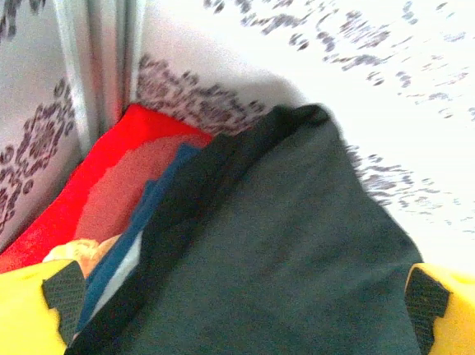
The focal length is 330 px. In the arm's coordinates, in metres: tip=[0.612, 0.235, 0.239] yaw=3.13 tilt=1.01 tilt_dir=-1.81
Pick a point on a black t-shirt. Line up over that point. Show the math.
Black t-shirt: at (272, 248)
Spot straight below the gripper: (185, 306)
Gap right in the picture ≈ 0.051 m
Gap up in the picture ≈ 0.036 m
Picture right, in the arm's axes = (cos(yaw), sin(yaw)) = (cos(3.13), sin(3.13)) = (-1.000, 0.012)
Picture up, in the arm's axes = (-sin(yaw), cos(yaw)) = (-0.012, -1.000)
Move = gap right * picture right + gap up * picture up = 0.051 * (-1.000, 0.012) + 0.036 * (-0.012, -1.000) = (-0.051, -0.035) m
Goal = tip + move = (0.612, 0.235) + (-0.051, -0.035) = (0.561, 0.200) m
Distance to move = sqrt((-0.051)^2 + (-0.035)^2) = 0.062 m
Lined up before moving (within 0.02 m)? 0.062 >= 0.02, so no
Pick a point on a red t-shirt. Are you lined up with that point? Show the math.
Red t-shirt: at (100, 174)
Spot straight below the gripper: (185, 306)
Gap right in the picture ≈ -0.065 m
Gap up in the picture ≈ 0.108 m
Picture right, in the arm's axes = (cos(yaw), sin(yaw)) = (cos(3.13), sin(3.13)) = (-1.000, 0.012)
Picture up, in the arm's axes = (-sin(yaw), cos(yaw)) = (-0.012, -1.000)
Move = gap right * picture right + gap up * picture up = -0.065 * (-1.000, 0.012) + 0.108 * (-0.012, -1.000) = (0.064, -0.109) m
Goal = tip + move = (0.612, 0.235) + (0.064, -0.109) = (0.676, 0.126) m
Distance to move = sqrt(0.064^2 + (-0.109)^2) = 0.126 m
Lined up (within 0.02 m)? 0.126 >= 0.02, so no
